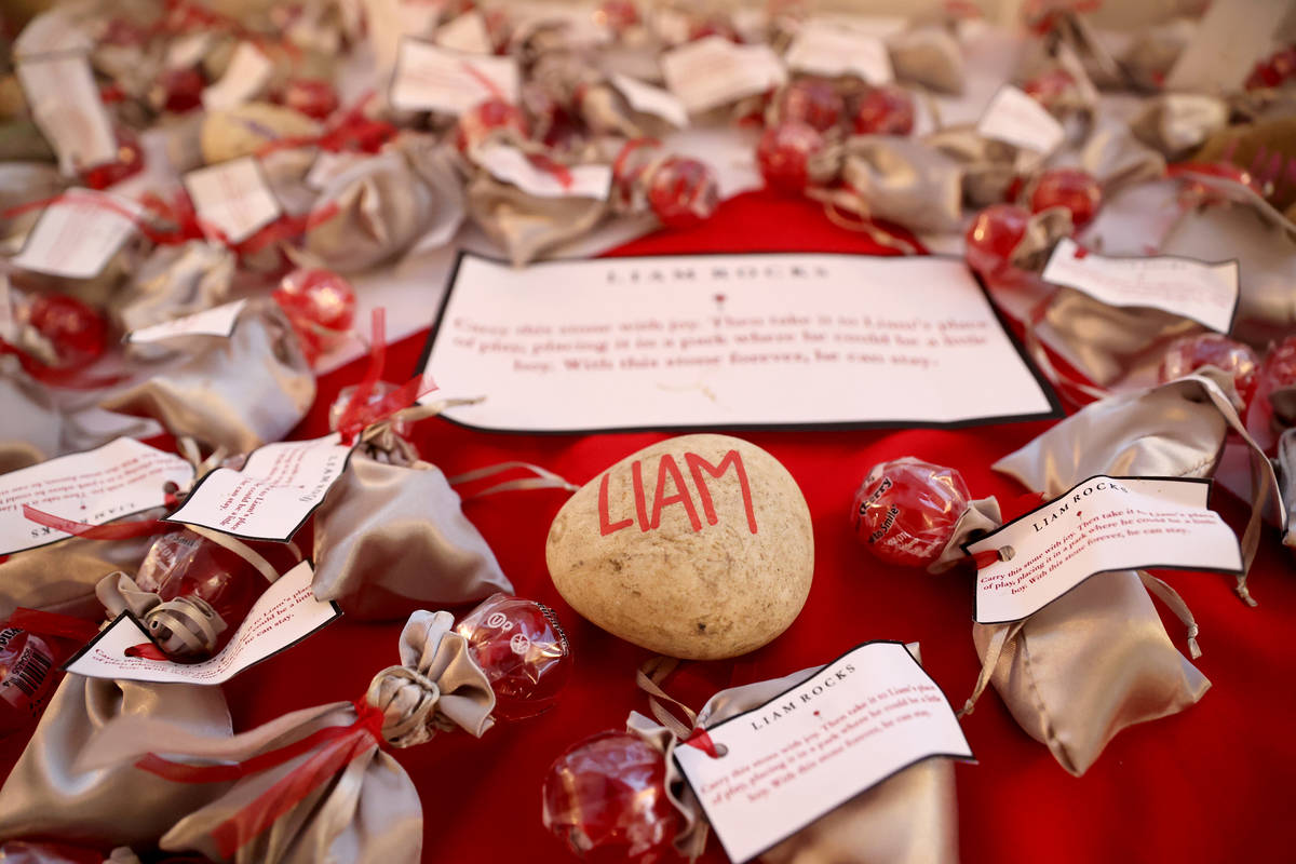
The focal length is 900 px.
[request] Pixel 523,327 and the stone with liam written on it: which of them is farther from the lens?
[reply] pixel 523,327
[request] Which of these is closer to the viewer: pixel 318,724 or pixel 538,319?
[reply] pixel 318,724
[request] How far back from the lens is the paper tag with black border at 727,348? Don't use digits.
[reply] twelve inches
[request] What's the z-distance of pixel 216,253 from the camera? Don't use digits.
[reply] thirteen inches
[request] Can you measure the paper tag with black border at 727,348 to pixel 523,327? Don't use digits.
[reply] three inches
